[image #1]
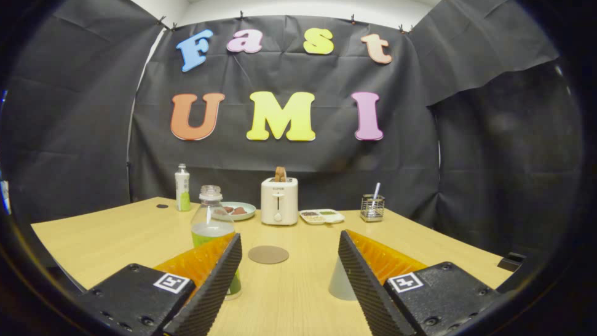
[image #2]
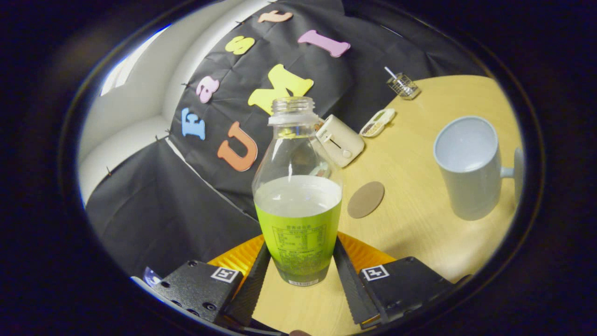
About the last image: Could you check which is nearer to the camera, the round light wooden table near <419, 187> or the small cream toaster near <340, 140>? The round light wooden table.
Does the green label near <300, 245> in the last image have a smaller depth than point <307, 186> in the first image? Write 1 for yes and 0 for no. 1
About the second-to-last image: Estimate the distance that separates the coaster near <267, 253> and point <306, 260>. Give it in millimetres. 90 mm.
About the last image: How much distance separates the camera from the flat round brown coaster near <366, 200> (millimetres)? 302 mm.
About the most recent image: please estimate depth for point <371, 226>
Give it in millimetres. 224 mm.
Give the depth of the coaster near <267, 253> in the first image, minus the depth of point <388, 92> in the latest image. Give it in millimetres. -155 mm.
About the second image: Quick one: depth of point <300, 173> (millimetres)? 87 mm.
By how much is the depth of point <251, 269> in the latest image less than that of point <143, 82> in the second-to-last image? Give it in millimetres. 758 mm.
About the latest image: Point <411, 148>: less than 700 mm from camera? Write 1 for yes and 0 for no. 1
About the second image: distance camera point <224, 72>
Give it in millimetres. 673 mm.
